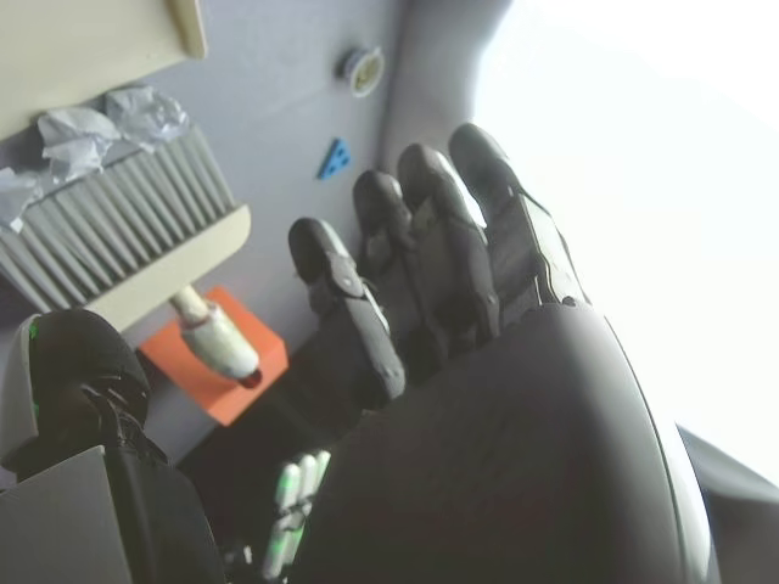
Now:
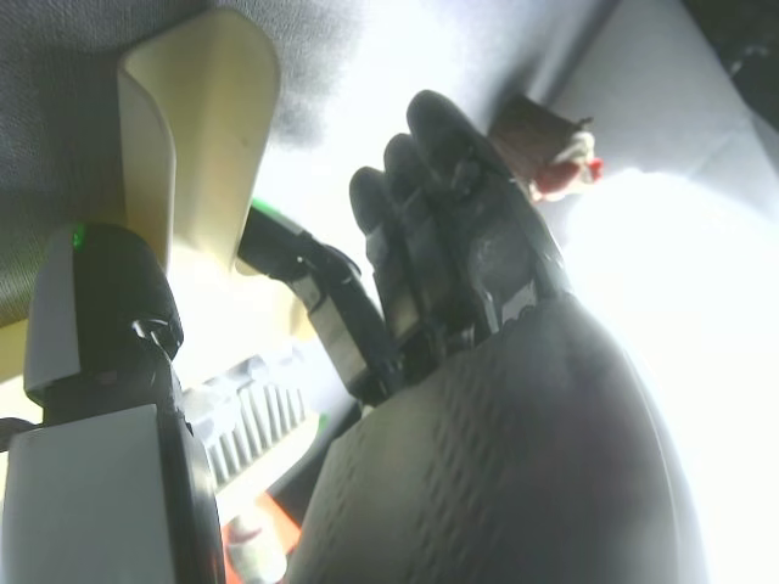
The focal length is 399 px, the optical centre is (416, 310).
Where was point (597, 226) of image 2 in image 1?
out of view
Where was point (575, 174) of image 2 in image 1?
out of view
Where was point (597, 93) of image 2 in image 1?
out of view
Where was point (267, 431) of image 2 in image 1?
[181, 215]
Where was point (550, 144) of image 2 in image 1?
out of view
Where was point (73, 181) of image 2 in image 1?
out of view
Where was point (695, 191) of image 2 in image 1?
out of view
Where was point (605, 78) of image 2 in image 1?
out of view
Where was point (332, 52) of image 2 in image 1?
out of view
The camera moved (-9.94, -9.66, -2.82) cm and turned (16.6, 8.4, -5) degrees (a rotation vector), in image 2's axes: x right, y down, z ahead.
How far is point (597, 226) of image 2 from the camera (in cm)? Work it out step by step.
Match in image 1: out of view, so can't triangulate
Estimated depth ≈ 38.6 cm
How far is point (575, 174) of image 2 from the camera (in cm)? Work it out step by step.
Match in image 1: out of view, so can't triangulate
Estimated depth ≈ 27.8 cm
